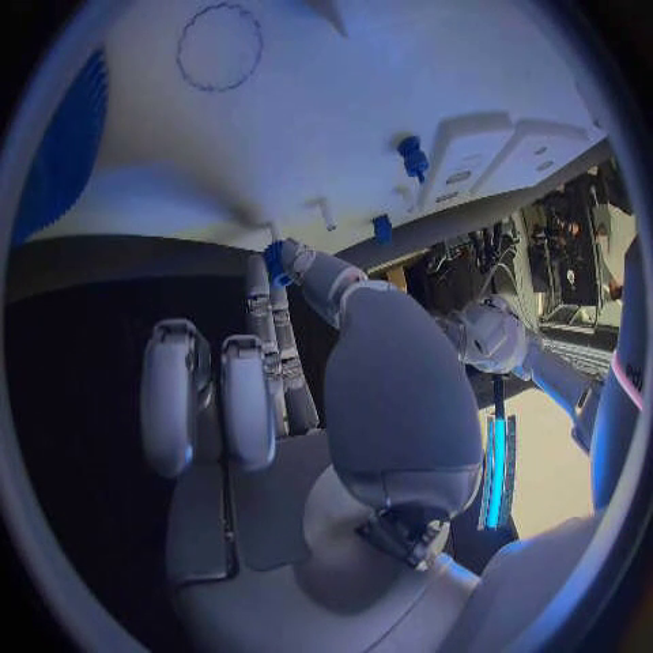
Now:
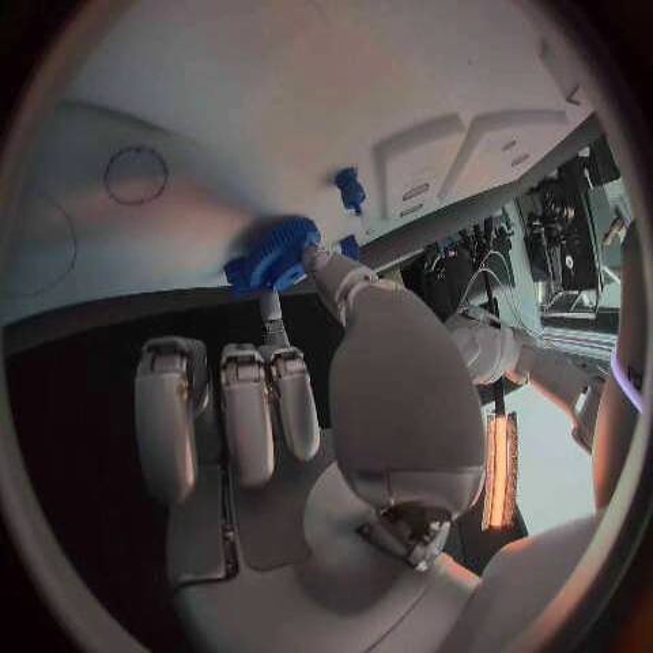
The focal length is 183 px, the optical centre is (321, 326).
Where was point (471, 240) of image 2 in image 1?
[479, 243]
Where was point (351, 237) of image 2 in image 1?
[384, 217]
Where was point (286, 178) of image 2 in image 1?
[364, 126]
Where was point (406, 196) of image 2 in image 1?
[449, 180]
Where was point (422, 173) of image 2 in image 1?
[470, 159]
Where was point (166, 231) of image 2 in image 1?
[220, 146]
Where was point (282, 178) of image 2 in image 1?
[360, 124]
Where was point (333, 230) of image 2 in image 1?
[375, 204]
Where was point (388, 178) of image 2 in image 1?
[444, 157]
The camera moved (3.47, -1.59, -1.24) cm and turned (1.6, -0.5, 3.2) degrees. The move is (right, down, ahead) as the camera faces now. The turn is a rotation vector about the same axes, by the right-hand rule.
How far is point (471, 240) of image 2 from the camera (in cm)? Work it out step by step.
In image 1: (479, 243)
Lens distortion: too large to triangulate
Depth by eye: about 54.5 cm
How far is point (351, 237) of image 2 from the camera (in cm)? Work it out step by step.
In image 1: (384, 217)
Lens distortion: too large to triangulate
Depth by eye: about 19.7 cm
